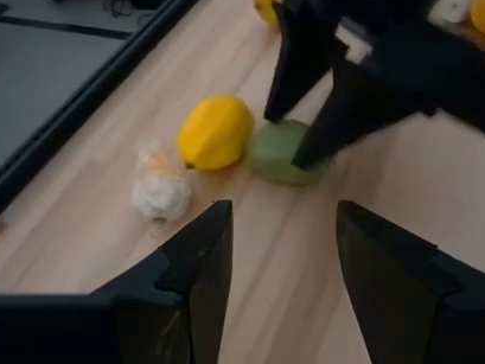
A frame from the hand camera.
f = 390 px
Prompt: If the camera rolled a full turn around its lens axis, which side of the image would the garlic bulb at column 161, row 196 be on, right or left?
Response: Left

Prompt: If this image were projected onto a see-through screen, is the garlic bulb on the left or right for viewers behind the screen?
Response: Right

